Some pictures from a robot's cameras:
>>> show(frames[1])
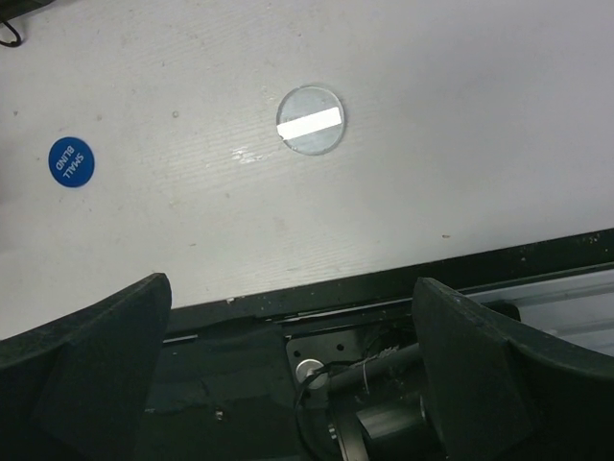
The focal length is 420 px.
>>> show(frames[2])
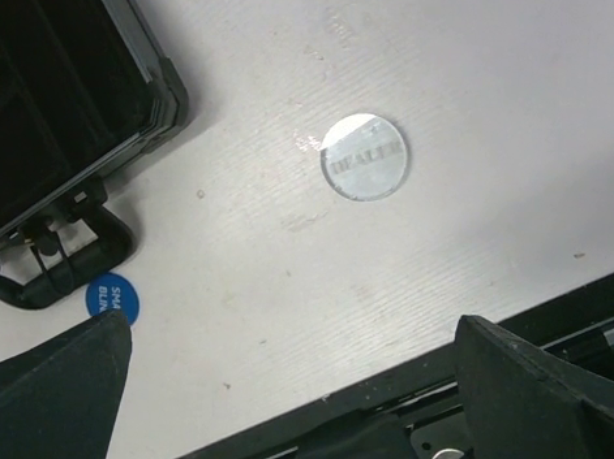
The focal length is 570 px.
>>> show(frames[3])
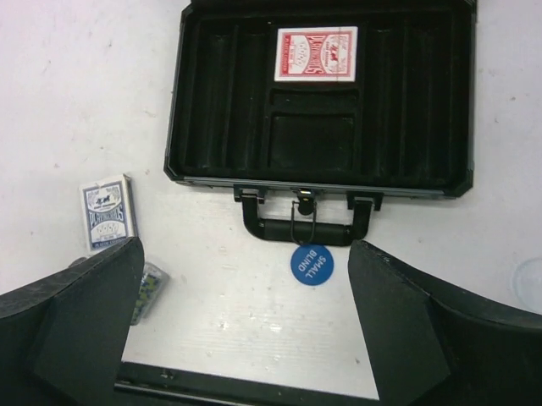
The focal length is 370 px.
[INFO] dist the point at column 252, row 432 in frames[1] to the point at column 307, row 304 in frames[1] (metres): 0.14
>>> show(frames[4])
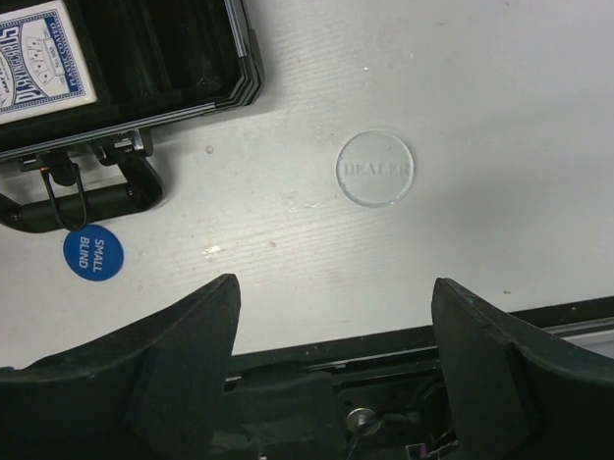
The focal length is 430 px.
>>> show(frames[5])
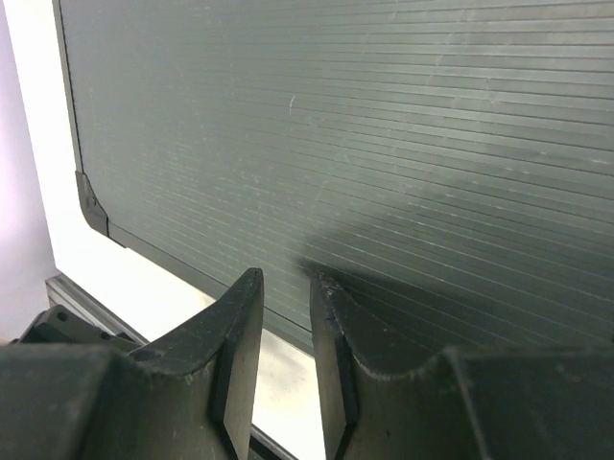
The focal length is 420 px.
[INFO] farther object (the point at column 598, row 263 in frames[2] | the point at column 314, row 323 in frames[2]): point at column 314, row 323 in frames[2]
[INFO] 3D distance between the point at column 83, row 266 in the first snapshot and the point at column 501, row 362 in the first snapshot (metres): 0.42
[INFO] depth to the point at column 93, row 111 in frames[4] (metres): 0.29
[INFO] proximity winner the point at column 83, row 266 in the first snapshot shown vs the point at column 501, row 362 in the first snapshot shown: point at column 501, row 362 in the first snapshot shown
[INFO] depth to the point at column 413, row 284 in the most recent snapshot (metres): 0.12
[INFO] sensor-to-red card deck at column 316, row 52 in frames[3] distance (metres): 0.42
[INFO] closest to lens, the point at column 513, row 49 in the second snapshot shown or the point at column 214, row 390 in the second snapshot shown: point at column 513, row 49 in the second snapshot shown
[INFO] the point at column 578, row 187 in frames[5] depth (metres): 0.09
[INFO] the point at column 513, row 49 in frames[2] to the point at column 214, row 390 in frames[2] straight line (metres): 0.32
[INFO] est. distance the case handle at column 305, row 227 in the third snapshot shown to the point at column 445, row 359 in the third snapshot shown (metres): 0.33
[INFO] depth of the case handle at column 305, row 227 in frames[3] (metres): 0.41
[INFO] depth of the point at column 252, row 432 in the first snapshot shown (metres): 0.40
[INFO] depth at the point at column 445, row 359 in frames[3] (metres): 0.08
